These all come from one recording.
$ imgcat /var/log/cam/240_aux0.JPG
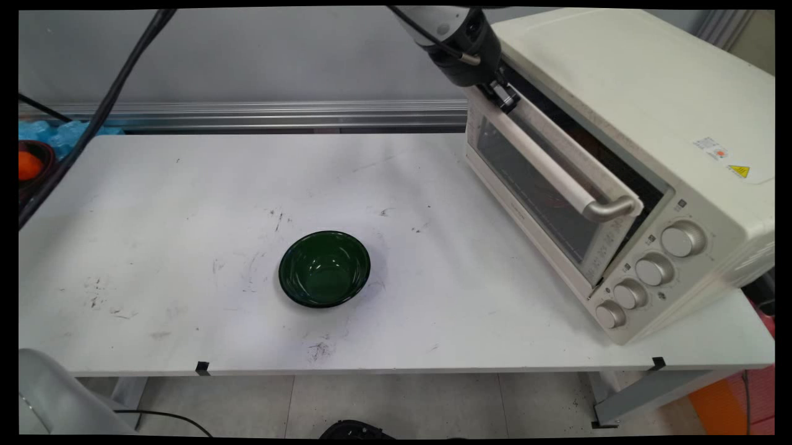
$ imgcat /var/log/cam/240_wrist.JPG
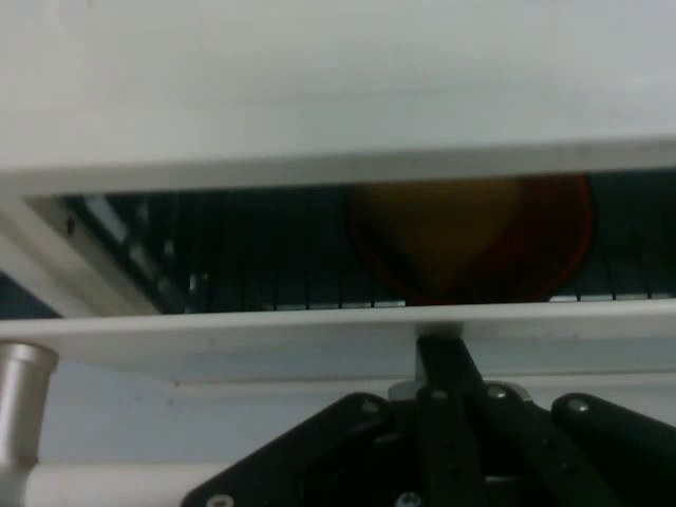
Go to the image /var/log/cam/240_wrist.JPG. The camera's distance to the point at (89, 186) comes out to 201 mm.
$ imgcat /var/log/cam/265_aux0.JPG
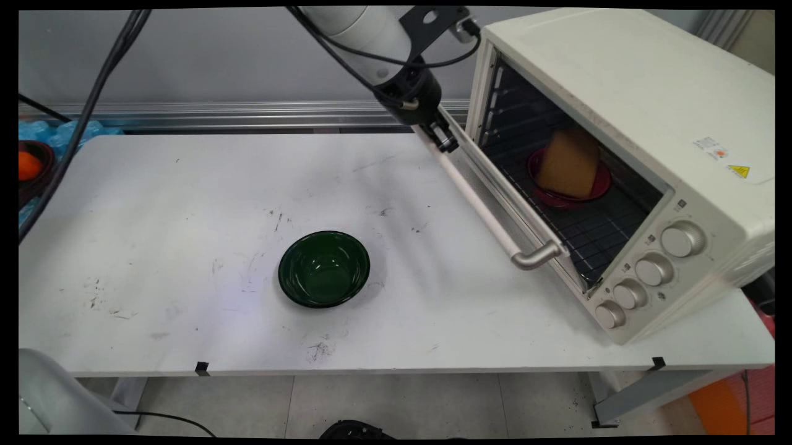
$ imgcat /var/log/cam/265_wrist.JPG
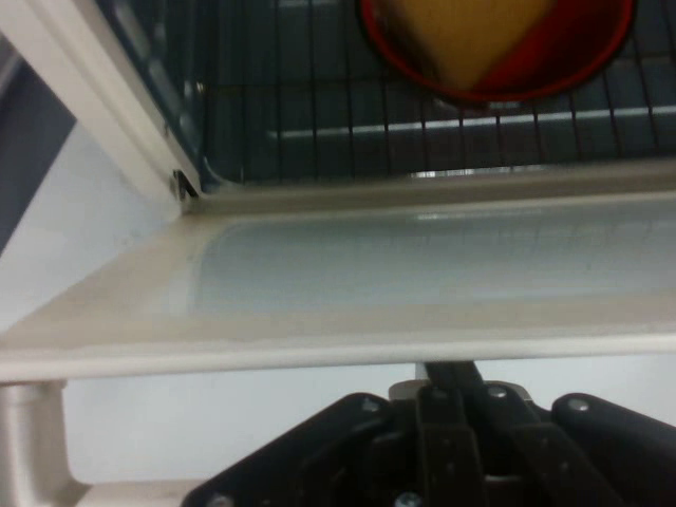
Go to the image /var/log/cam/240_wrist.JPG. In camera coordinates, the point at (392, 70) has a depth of 200 mm.
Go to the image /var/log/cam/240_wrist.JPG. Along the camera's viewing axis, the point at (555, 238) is 401 mm out.
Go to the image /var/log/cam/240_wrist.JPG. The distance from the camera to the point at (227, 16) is 214 mm.
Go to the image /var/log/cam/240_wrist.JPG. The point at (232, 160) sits 192 mm from the camera.
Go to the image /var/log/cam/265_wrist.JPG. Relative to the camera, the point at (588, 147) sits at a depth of 412 mm.
